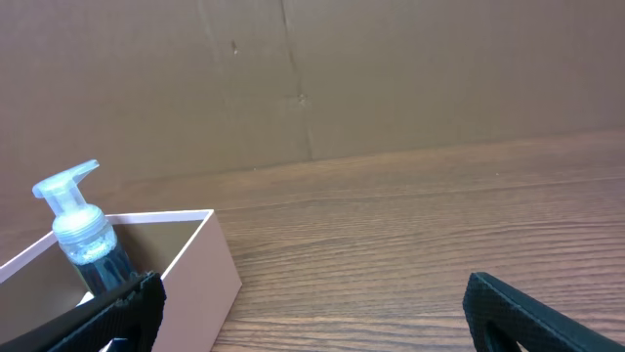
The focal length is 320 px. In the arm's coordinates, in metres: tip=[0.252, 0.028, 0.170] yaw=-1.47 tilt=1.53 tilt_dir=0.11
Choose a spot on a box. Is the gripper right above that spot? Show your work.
Box: at (211, 269)
Where the gripper would land: below the image
Error right in the image ~ -0.120 m
Error up in the image ~ 0.160 m
Image right, in the arm's axes = (cos(yaw), sin(yaw)) = (cos(-1.47), sin(-1.47)) = (0.101, -0.995)
Image up, in the arm's axes = (-sin(yaw), cos(yaw)) = (0.995, 0.101)
Move = error right * image right + error up * image up = -0.120 * (0.101, -0.995) + 0.160 * (0.995, 0.101) = (0.147, 0.136) m
New position = tip + move = (0.252, 0.028) + (0.147, 0.136) = (0.399, 0.164) m
Distance to move = sqrt(0.147**2 + 0.136**2) = 0.200 m
Lined up (within 0.02 m)? 0.200 >= 0.02, so no
